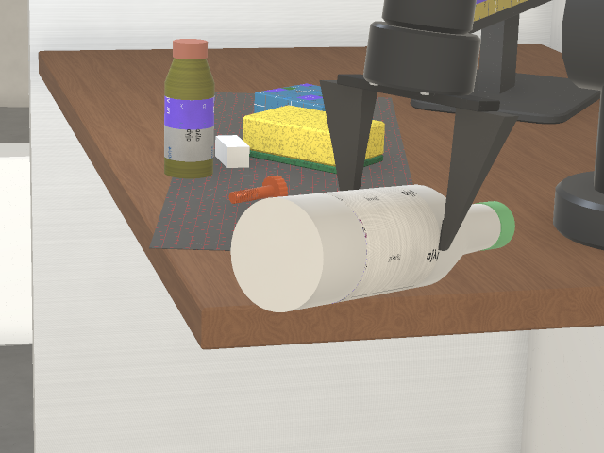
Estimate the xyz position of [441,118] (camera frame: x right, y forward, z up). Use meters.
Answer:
(0.143, 1.695, 0.111)

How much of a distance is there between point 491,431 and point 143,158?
0.987m

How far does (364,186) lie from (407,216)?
19.61 inches

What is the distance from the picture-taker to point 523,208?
4.454 feet

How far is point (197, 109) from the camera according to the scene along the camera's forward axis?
1401 mm

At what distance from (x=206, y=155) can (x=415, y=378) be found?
3.013ft

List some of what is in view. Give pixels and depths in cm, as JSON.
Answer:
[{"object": "sponge", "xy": [301, 138], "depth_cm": 146.2}, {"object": "bottle", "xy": [354, 244], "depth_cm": 86.4}]

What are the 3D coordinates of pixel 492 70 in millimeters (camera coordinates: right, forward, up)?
(204, 1776, 168)

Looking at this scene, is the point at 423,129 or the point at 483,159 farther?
the point at 423,129

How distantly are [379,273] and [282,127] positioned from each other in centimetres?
59.6

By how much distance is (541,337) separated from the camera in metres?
2.251

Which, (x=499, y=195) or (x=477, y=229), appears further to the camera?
(x=499, y=195)

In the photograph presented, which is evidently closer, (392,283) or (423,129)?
(392,283)

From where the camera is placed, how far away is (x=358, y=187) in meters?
0.966

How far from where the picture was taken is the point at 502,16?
1716 mm

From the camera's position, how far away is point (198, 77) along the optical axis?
139.7 cm

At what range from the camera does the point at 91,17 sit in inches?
79.31

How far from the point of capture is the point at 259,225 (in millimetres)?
863
